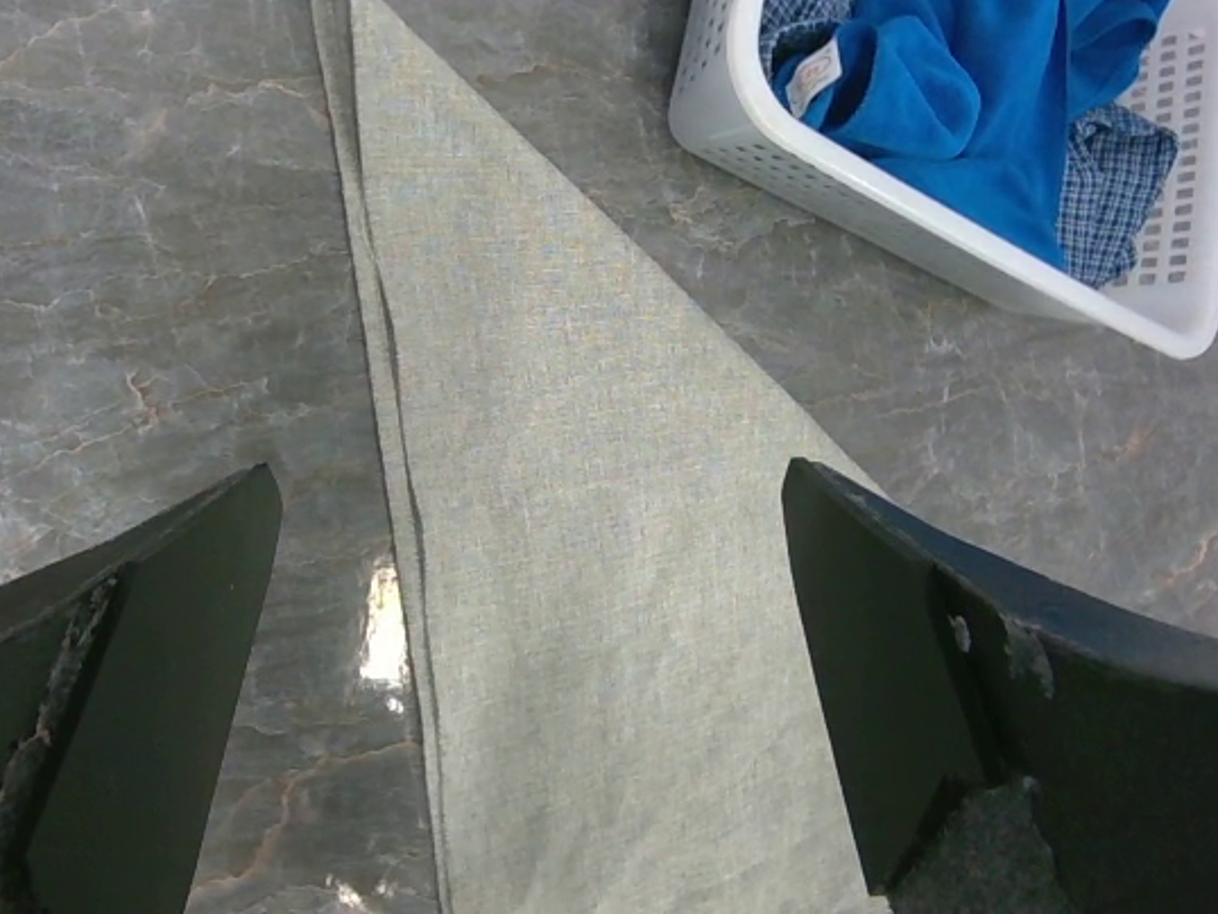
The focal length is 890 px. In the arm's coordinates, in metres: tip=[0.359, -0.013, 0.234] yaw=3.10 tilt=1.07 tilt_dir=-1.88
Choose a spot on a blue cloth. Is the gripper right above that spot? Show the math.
Blue cloth: pixel (995, 30)
Going straight down, the gripper lands at: (282, 489)
Offset right in the image ≈ 0.330 m
Offset up in the image ≈ 0.231 m
Image right, in the arm's axes = (cos(yaw), sin(yaw)) = (cos(3.10), sin(3.10)) = (-0.999, 0.042)
Image up, in the arm's axes = (-sin(yaw), cos(yaw)) = (-0.042, -0.999)
Move = offset right * image right + offset up * image up = 0.330 * (-0.999, 0.042) + 0.231 * (-0.042, -0.999) = (-0.339, -0.217) m
Goal = tip + move = (0.359, -0.013) + (-0.339, -0.217) = (0.020, -0.230) m
Length of the move = sqrt((-0.339)^2 + (-0.217)^2) = 0.403 m
Lined up (within 0.02 m)? 0.403 >= 0.02, so no
